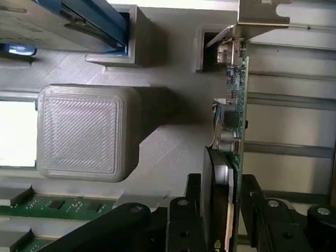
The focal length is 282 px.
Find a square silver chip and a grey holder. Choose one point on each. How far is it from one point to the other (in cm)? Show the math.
Square silver chip: at (10, 133), depth ≈ 21.1 cm
Grey holder: at (163, 143), depth ≈ 22.5 cm
Difference in the image plane ≈ 11.6 cm
Depth difference = 22.5 − 21.1 = 1.4 cm
Total distance = √(difference in the image plane² + depth difference²) = √(11.6² + 1.4²) = 11.7 cm
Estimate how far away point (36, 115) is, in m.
0.211
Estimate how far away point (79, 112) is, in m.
0.081
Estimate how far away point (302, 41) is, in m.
0.225
